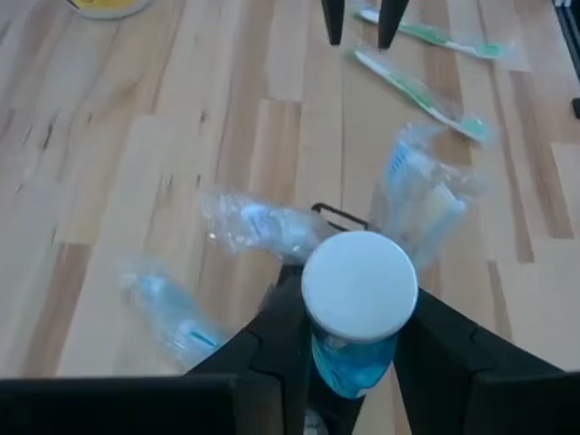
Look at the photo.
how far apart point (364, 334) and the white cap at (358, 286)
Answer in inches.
0.4
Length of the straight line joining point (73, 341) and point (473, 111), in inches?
17.3
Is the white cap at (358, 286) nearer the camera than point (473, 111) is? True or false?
true
